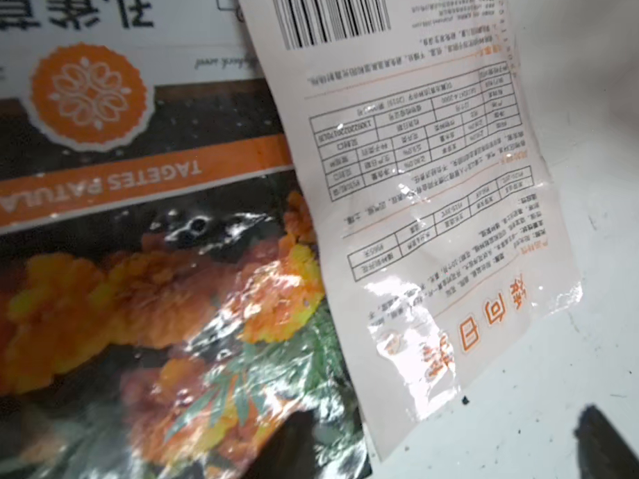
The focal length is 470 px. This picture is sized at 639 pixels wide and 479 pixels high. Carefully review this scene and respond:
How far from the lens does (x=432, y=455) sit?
0.189 metres

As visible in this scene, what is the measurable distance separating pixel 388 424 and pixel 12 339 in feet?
0.353

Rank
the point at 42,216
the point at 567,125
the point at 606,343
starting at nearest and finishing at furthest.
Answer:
the point at 42,216, the point at 567,125, the point at 606,343

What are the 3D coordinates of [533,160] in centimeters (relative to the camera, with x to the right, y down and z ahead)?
(9.2, -3.2, 18.8)

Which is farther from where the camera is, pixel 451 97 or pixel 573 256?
pixel 573 256

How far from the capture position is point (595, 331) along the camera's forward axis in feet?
0.715

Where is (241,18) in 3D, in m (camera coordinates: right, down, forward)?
(-0.022, -0.061, 0.141)

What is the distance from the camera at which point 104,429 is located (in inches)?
5.72

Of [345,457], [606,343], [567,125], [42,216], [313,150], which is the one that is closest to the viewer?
[42,216]

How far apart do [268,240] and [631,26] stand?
21.1 cm

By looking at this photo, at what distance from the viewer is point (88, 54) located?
13.0 cm

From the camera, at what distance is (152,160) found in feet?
0.455

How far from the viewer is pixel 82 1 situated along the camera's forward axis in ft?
0.422

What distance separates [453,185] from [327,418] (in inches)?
3.42

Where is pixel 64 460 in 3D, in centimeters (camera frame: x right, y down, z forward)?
(-5.8, 4.8, 14.3)

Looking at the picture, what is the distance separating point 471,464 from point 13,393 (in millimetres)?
153

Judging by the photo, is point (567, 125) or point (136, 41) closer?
point (136, 41)

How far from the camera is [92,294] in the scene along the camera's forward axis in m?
0.139

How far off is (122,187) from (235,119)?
33 mm

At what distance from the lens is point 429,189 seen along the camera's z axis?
17.0 centimetres

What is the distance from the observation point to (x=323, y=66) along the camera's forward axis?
150 millimetres

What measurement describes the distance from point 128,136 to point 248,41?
0.040 metres

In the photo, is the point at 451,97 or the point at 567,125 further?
the point at 567,125
